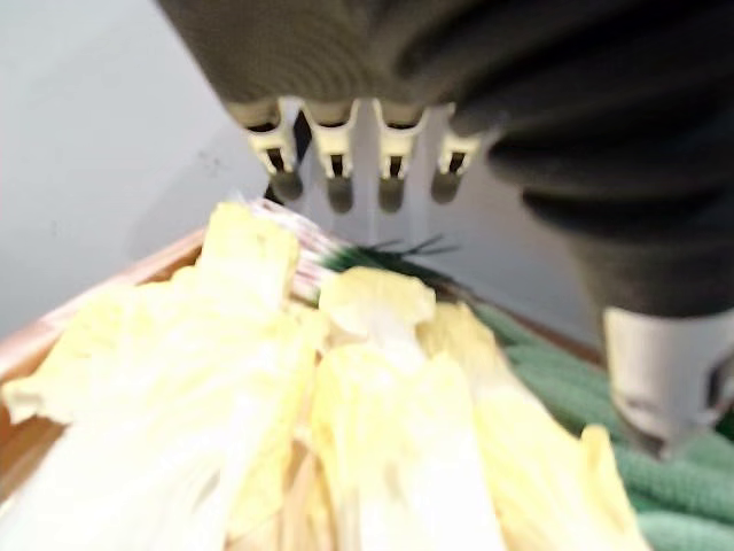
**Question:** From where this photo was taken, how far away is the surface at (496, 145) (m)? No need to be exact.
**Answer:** 0.08 m

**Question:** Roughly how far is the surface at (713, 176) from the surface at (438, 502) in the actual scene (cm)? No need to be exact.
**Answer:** 9 cm

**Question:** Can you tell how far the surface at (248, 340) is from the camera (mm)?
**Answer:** 121 mm

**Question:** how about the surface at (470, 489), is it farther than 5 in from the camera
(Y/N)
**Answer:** N

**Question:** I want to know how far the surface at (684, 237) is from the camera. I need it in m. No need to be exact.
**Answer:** 0.06 m

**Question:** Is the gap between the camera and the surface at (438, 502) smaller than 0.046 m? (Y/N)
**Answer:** N

